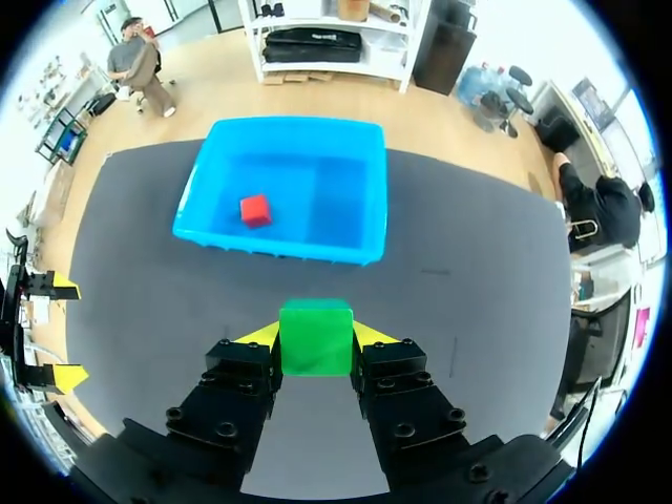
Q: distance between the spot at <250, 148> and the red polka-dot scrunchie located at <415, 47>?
There isn't a red polka-dot scrunchie in this view.

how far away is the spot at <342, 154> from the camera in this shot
29.8 cm

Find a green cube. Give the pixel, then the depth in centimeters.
<315, 336>, 9.2 cm

